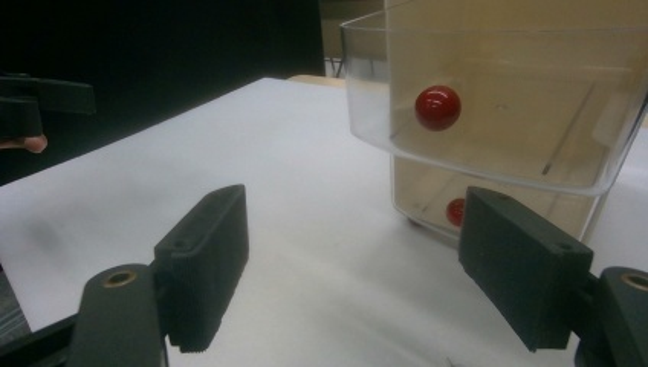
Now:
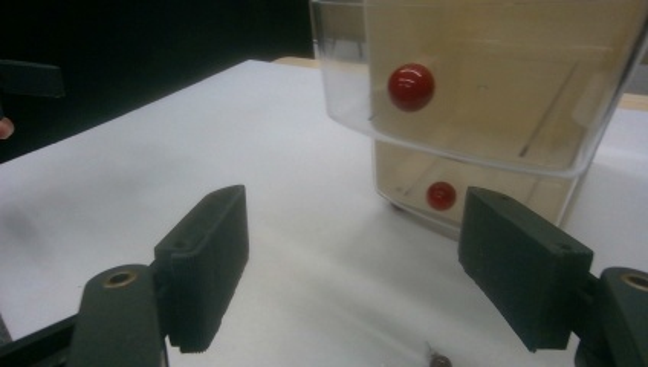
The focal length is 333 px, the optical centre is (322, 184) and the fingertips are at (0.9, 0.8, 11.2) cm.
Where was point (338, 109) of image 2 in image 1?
[361, 127]
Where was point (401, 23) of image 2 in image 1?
[423, 46]
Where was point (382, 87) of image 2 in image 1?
[405, 107]
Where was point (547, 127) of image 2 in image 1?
[568, 146]
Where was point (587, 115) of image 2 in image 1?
[609, 135]
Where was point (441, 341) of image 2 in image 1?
[462, 358]
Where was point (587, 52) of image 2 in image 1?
[604, 73]
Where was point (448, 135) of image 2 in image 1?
[465, 152]
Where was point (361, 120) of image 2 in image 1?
[383, 137]
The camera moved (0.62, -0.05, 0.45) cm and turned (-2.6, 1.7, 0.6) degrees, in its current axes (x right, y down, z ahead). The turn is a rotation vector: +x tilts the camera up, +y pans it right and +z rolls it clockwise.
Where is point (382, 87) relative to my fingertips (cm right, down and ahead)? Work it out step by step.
Same point in image 1: (405, 107)
Lens distortion: small
Without the rotation = (405, 107) rotated by (2.6, -1.7, -0.6) degrees = (395, 91)
Parallax in x = 395 − 382 = 13 px
Pixels from centre = 395 − 322 = 73 px
Depth = (focal length × move right − pixels from centre × move ahead) ÷ parallax = (333 × 0.62 − 73 × 0.45) ÷ 13 = (206.46 − 32.85) ÷ 13 = 173.61 ÷ 13 = 13.4 cm
Right of the camera = (x − centre x) × depth ÷ focal length = (382 − 322) × 13.4 ÷ 333 = 2.4 cm
Down from the camera = (y − centre y) × depth ÷ focal length = (87 − 184) × 13.4 ÷ 333 = -3.9 cm
Offset = (right, down, depth) − fingertips = (2.4, -3.9, 13.4) − (0.9, 0.8, 11.2) = (1.5, -4.7, 2.2) cm
Between the fingers? no
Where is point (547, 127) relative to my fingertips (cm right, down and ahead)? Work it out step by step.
Same point in image 1: (568, 146)
Lens distortion: small
Without the rotation = (568, 146) rotated by (2.6, -1.7, -0.6) degrees = (554, 129)
Parallax in x = 554 − 547 = 7 px, too small to triangulate
Depth ≈ 11.3 cm
Right of the camera = (x − centre x) × depth ÷ focal length = (547 − 322) × 11.3 ÷ 333 = 7.6 cm
Down from the camera = (y − centre y) × depth ÷ focal length = (127 − 184) × 11.3 ÷ 333 = -1.9 cm
Offset = (right, down, depth) − fingertips = (7.6, -1.9, 11.3) − (0.9, 0.8, 11.2) = (6.7, -2.7, 0.1) cm
Between the fingers? no
